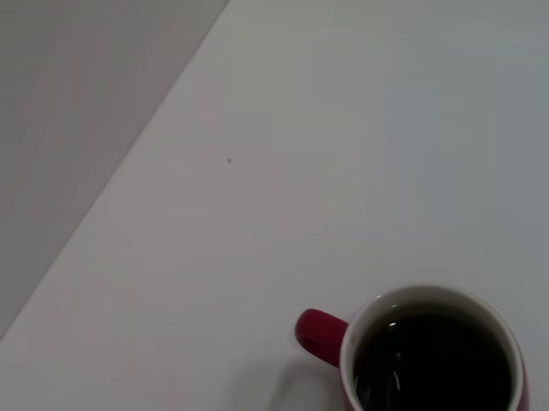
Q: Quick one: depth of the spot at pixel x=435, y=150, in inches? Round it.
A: 16 in
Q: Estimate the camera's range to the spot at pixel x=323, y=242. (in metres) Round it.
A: 0.39 m
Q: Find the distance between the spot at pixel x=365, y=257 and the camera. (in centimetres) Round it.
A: 37 cm
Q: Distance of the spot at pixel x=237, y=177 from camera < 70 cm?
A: yes
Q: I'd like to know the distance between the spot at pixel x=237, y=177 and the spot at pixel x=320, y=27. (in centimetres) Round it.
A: 19 cm
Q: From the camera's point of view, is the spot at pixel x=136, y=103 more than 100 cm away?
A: no
